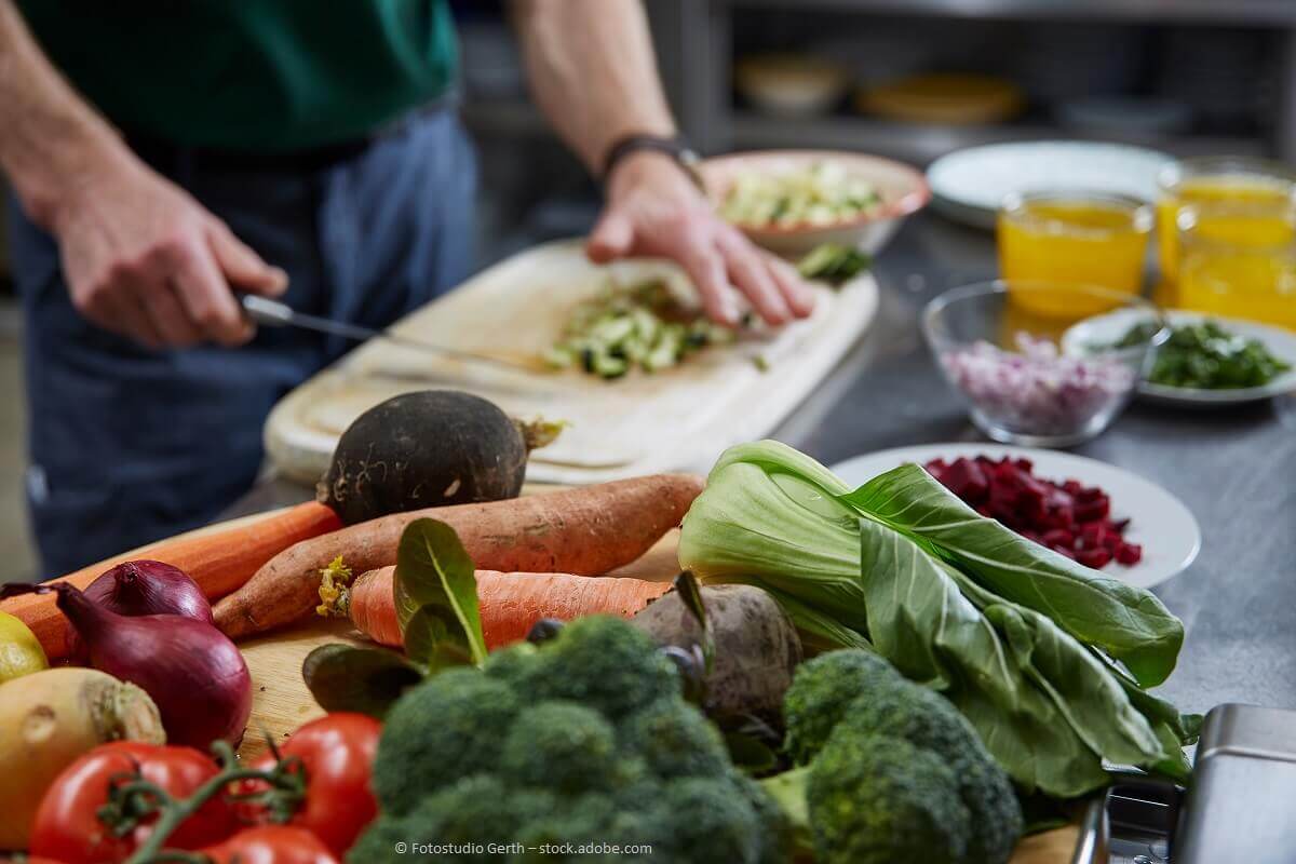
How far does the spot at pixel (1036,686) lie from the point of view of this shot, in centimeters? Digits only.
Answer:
86.5
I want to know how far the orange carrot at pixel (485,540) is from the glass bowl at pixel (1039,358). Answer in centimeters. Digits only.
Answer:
37.9
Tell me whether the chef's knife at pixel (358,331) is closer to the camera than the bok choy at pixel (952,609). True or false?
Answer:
False
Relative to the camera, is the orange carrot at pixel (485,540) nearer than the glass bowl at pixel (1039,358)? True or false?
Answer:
True
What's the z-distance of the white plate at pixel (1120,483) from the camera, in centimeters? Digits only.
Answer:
111.8
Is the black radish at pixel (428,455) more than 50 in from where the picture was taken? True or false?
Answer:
False
